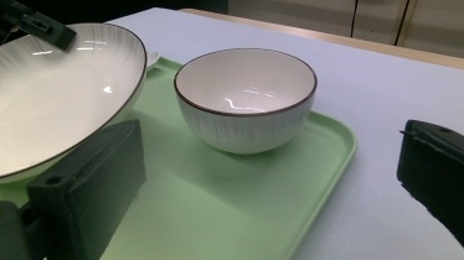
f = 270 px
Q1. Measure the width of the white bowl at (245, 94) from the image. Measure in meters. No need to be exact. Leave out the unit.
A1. 0.10

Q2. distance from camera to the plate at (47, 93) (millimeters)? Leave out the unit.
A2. 258

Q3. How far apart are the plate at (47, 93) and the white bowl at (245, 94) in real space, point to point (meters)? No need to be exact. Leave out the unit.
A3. 0.19

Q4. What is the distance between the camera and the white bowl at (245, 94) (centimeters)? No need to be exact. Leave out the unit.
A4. 28

